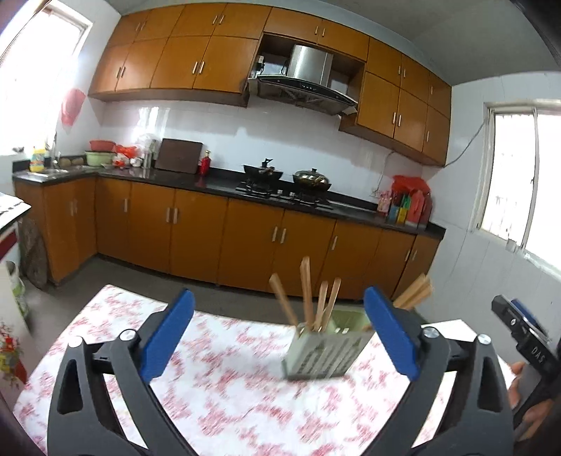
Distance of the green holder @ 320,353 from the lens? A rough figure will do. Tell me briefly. Around 0.3 meters.
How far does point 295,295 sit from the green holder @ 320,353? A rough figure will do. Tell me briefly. Around 1.4 meters.
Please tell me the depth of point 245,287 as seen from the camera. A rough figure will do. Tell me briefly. Maybe 1.6 meters.
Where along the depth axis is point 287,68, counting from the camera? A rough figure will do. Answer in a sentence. It's roughly 1.4 meters from the lens.
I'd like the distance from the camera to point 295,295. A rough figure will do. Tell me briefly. About 1.6 meters from the camera.
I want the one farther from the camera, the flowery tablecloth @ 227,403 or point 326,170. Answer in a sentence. My answer is point 326,170.
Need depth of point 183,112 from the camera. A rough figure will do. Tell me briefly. Somewhere near 1.6 meters.
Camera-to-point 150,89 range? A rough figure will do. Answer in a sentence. Point 150,89 sits about 1.2 meters away.
